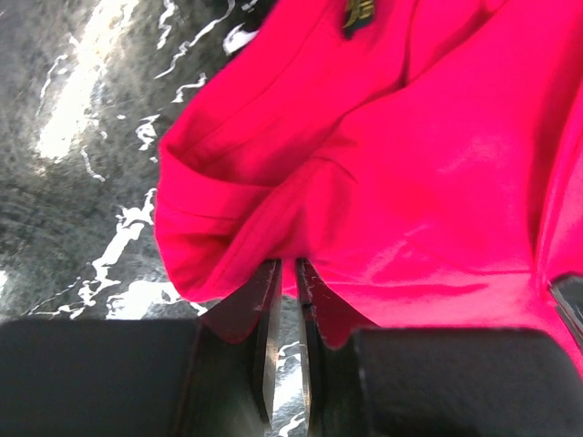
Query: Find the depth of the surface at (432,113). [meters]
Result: 0.129 meters
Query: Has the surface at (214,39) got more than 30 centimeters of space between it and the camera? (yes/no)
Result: No
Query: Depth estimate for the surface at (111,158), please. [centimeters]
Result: 12.7 centimeters
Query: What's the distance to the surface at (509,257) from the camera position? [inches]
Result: 6.3 inches
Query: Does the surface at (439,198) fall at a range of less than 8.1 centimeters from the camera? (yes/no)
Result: No
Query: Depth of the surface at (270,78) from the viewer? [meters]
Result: 0.117 meters
